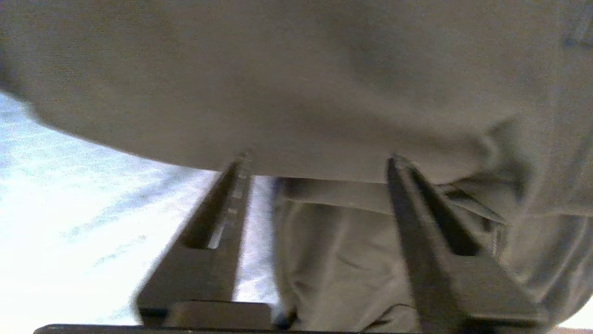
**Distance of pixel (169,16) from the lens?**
Around 0.166 m

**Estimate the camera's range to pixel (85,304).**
Around 0.215 m

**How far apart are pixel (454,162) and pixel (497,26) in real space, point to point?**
Around 0.119 m

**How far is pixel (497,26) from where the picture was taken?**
Around 0.249 m

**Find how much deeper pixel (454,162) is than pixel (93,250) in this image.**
Around 0.067 m

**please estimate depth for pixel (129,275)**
Around 0.217 m

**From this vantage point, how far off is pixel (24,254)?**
Around 0.189 m

